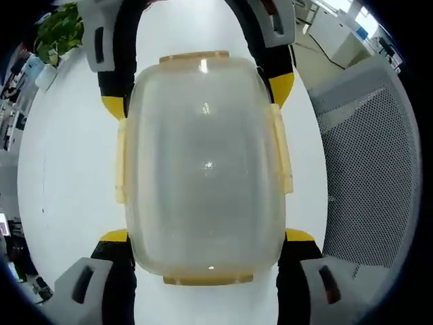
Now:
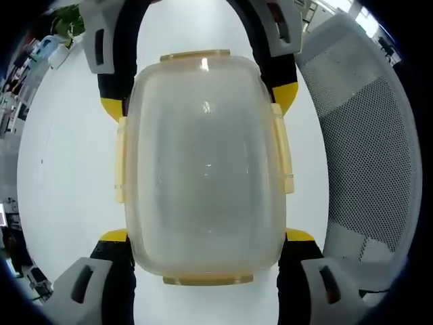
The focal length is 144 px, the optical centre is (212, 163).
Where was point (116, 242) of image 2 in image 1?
on the gripper
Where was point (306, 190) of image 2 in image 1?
hidden
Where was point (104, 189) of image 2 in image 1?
hidden
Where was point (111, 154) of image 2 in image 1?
hidden
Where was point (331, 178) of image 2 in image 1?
[328, 242]
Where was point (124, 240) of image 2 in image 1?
on the gripper
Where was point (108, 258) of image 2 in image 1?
on the gripper
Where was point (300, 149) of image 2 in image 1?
hidden
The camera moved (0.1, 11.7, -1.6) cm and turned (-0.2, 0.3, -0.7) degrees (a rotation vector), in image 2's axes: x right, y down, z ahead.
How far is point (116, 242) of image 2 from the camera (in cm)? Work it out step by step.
In image 1: it moves with the camera, so can't triangulate
Estimated depth ≈ 6.9 cm
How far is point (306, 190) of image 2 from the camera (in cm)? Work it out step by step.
In image 1: hidden, so can't triangulate
Estimated depth ≈ 15.4 cm
